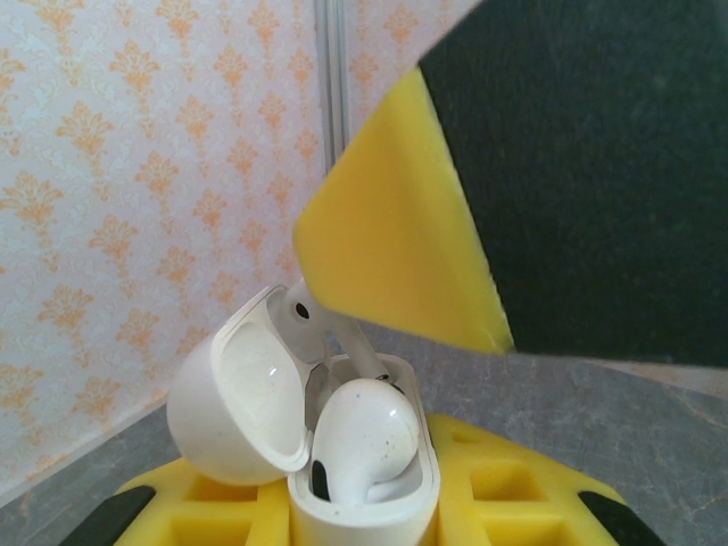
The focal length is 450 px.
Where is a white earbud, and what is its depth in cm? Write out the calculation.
Pixel: (367, 429)
Edge pixels: (315, 431), (414, 456)
Size in pixels = sqrt((414 - 315)**2 + (456 - 431)**2) = 102 px
Physical size ~ 1.6 cm
Distance from the camera = focal length * physical size / size in pixels = 450 * 1.6 / 102 = 7.1 cm
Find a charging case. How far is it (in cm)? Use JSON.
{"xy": [236, 404], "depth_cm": 6.4}
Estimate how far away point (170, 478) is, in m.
0.07
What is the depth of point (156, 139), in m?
0.55
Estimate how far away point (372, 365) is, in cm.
9.0
